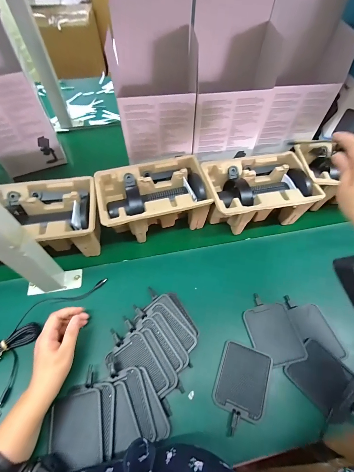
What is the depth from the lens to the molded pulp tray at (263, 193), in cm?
52.3
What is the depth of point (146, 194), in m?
0.460
